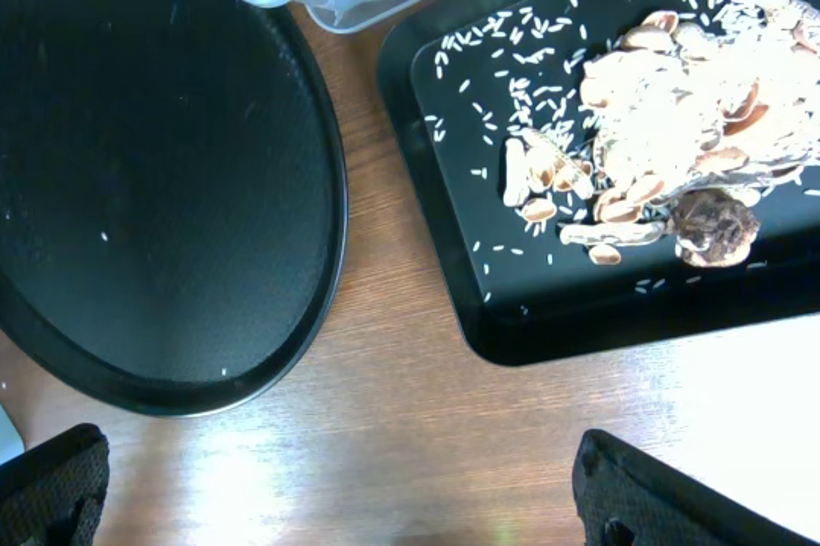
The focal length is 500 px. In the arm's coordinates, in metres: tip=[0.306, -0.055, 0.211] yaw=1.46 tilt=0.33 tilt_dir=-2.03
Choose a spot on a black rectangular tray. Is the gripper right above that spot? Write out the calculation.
Black rectangular tray: at (566, 309)
Where the gripper would land: (450, 226)
Error right in the image ≈ 0.070 m
Error up in the image ≈ -0.047 m
Image right, in the arm's axes = (cos(yaw), sin(yaw)) = (cos(1.46), sin(1.46)) = (0.111, 0.994)
Image up, in the arm's axes = (-sin(yaw), cos(yaw)) = (-0.994, 0.111)
Move = error right · image right + error up · image up = 0.070 · (0.111, 0.994) + (-0.047) · (-0.994, 0.111) = (0.054, 0.064) m
Target = tip + move = (0.306, -0.055) + (0.054, 0.064) = (0.360, 0.009) m
Length of the move = √(0.054² + 0.064²) = 0.084 m
Lined up (within 0.02 m)? 0.084 ≥ 0.02, so no
